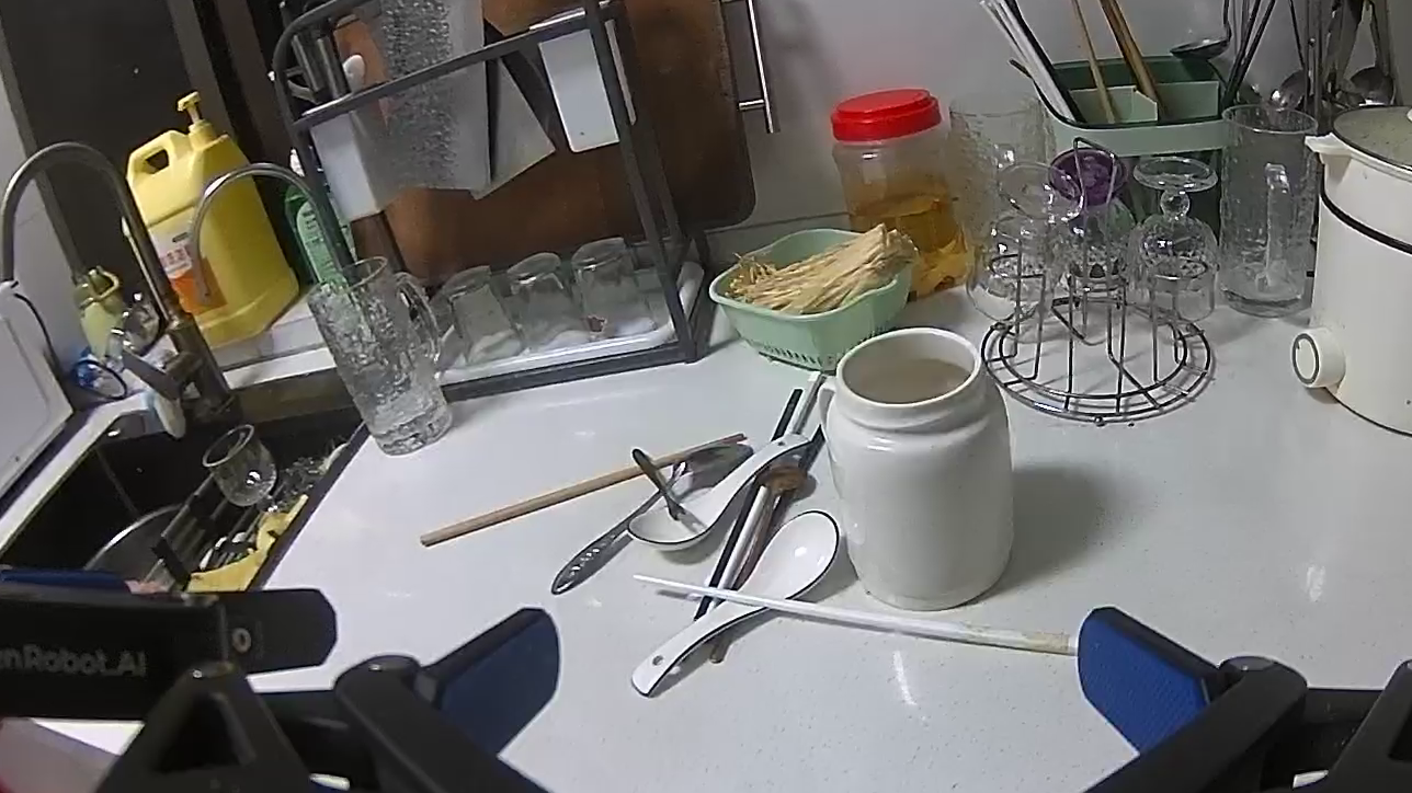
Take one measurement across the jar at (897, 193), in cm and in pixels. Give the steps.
Physical span ≈ 8.7 cm
Endpoints: (846, 204), (948, 183)
Span in pixels = √((948 − 846)² + (204 − 183)²) = 104 px
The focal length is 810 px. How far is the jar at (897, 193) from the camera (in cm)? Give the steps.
Depth = focal length × physical span / span in pixels = 810 × 8.7 / 104 = 67.8 cm
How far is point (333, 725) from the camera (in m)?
0.071
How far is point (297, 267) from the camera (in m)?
0.935
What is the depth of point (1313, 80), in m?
0.565
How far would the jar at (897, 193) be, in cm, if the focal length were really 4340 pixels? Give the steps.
Depth = focal length × physical span / span in pixels = 4340 × 8.7 / 104 = 363.1 cm
